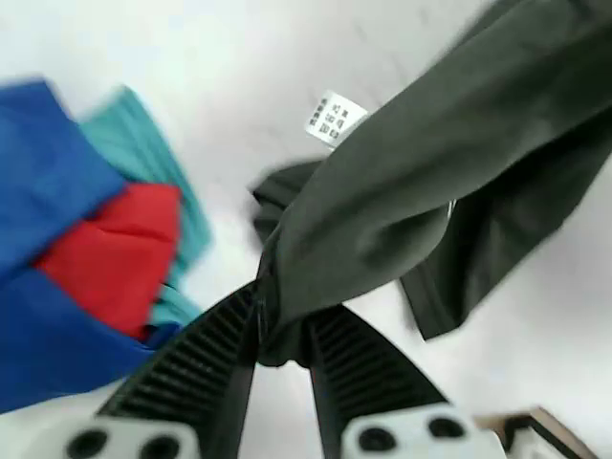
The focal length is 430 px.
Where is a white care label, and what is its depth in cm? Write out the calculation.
Position in the image: (335, 117)
Endpoints: (322, 142), (348, 100)
Size in the image = √((348 - 322)² + (142 - 100)²) = 49 px
Physical size ≈ 2.9 cm
Depth = focal length · physical size / size in the image = 430 · 2.9 / 49 = 25.4 cm
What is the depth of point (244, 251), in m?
0.274
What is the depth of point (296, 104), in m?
0.260
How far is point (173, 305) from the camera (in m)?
0.268
